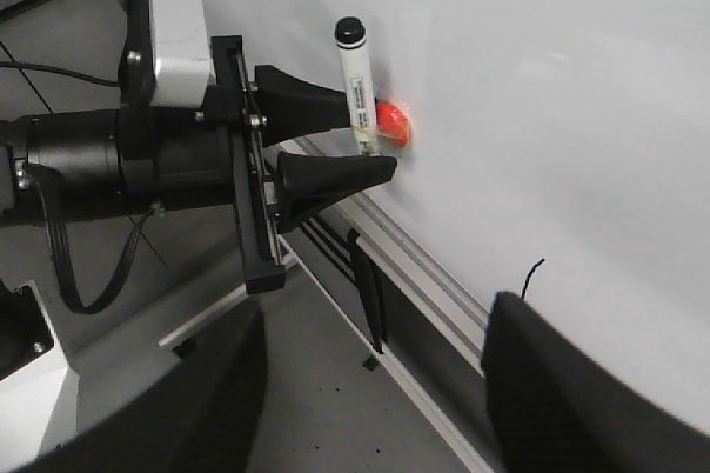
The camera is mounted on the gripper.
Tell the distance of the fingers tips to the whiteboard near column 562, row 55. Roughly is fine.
14 centimetres
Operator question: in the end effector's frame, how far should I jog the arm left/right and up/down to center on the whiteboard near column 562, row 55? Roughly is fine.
7 centimetres to the right and 4 centimetres up
